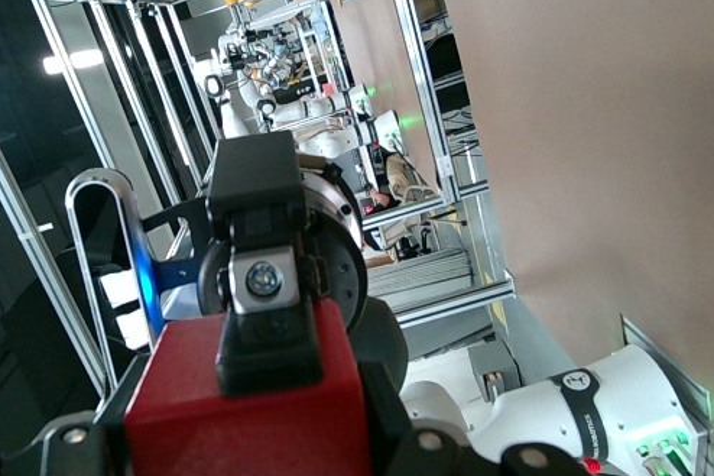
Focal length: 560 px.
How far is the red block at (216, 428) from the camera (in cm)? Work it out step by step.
Physical size ≈ 5.0 cm
Edges: (128, 441), (363, 409)
Apparent size = √((363 − 128)² + (441 − 409)²) = 237 px
Distance from the camera = focal length × physical size ÷ apparent size = 560 × 5.0 ÷ 237 = 11.8 cm
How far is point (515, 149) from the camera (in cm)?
119.1
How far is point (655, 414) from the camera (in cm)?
77.8
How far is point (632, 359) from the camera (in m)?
0.834
